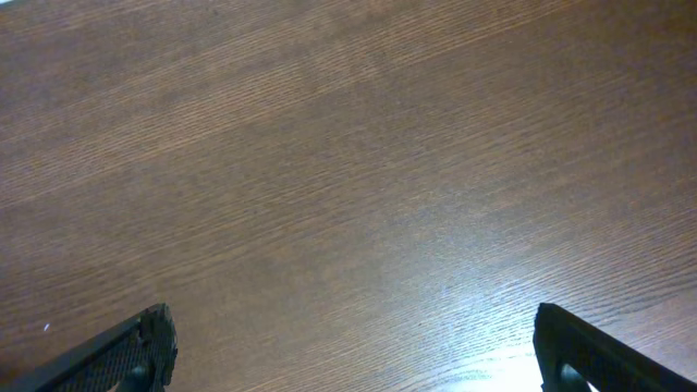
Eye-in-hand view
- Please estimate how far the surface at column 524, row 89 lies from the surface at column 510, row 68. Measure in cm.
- roughly 2.2cm
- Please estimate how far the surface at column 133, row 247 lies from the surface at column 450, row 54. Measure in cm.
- roughly 30.3cm
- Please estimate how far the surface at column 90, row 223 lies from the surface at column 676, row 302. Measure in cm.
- roughly 50.2cm
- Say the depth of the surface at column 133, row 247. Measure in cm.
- roughly 27.8cm
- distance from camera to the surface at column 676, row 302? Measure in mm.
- roughly 313mm
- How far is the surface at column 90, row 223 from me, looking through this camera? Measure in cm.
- roughly 27.5cm
